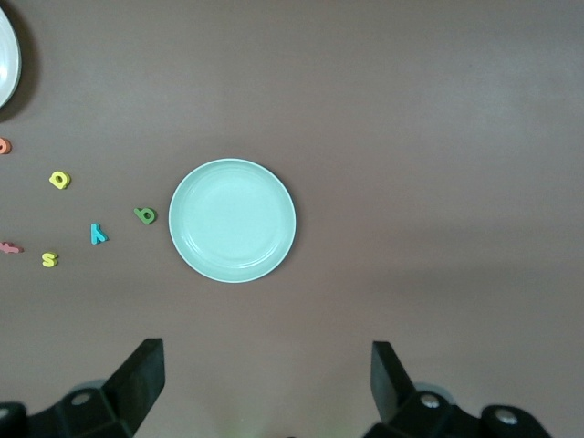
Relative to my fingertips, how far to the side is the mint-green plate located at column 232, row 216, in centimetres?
8.6 cm to the left
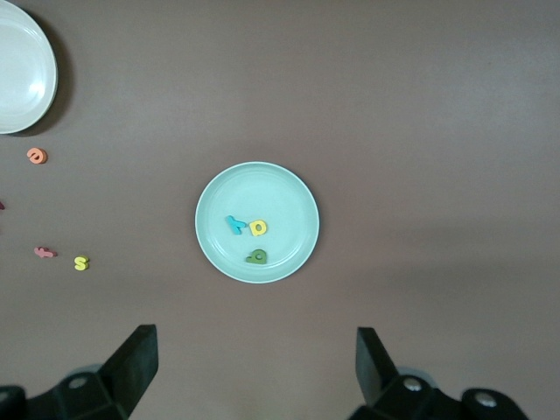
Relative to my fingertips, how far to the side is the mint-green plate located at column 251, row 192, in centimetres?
3.5 cm to the left
